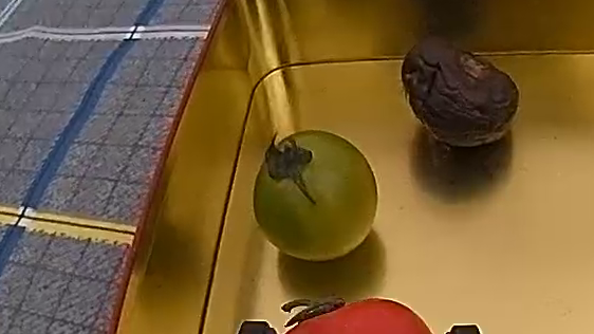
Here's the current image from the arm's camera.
Query: Could you tell me the width of the dark fruit at [461, 98]?
A. 0.037 m B. 0.019 m
Result: A
Query: Could you tell me the width of the green tomato at [314, 188]?
A. 0.170 m B. 0.099 m C. 0.057 m D. 0.033 m
Result: D
